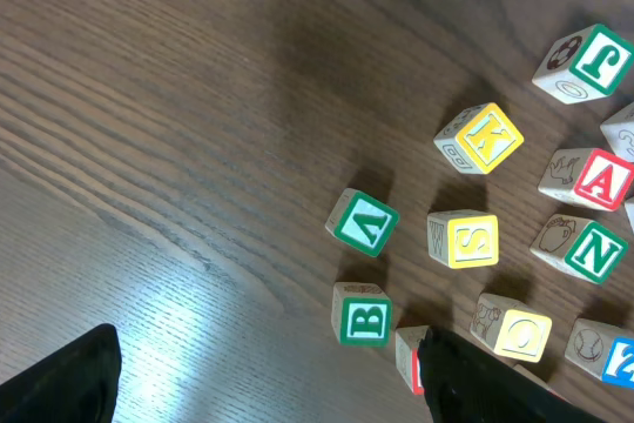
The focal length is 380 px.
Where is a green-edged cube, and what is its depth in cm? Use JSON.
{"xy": [362, 222], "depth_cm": 22.3}
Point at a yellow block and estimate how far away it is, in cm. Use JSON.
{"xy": [526, 327], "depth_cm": 23.1}
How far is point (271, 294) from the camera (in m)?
0.259
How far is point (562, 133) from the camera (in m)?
0.247
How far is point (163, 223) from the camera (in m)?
0.253
